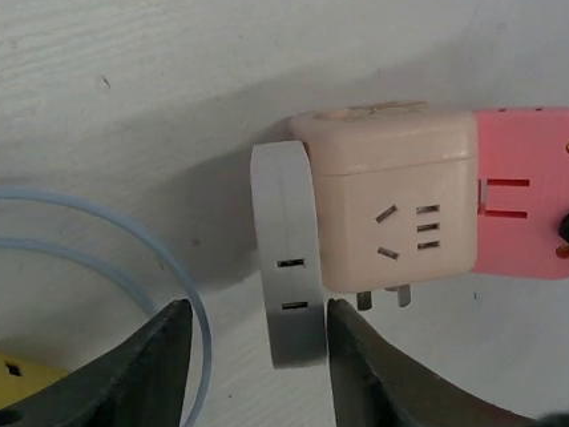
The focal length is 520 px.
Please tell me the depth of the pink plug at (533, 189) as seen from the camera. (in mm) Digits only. 192
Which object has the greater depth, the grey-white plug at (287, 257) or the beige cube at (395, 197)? beige cube
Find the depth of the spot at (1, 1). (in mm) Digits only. 155
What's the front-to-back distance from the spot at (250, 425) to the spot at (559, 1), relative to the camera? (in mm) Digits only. 74
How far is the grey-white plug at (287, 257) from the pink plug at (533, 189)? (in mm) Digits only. 105
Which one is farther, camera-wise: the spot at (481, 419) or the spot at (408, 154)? spot at (408, 154)
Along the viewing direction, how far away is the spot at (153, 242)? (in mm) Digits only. 189
